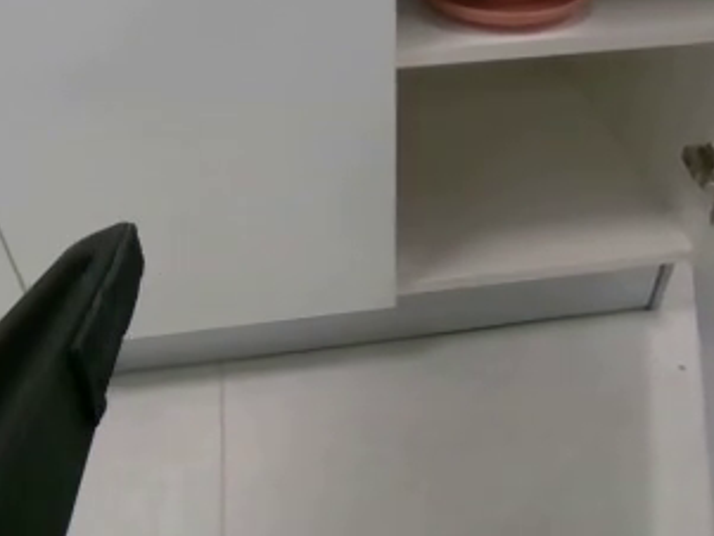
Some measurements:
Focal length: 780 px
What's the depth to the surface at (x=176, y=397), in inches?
35.7 in
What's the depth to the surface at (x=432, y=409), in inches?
34.8 in
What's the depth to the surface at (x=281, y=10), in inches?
25.8 in
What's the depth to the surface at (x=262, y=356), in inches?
37.3 in
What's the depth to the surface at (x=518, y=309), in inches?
38.0 in
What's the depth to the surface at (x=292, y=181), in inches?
29.8 in
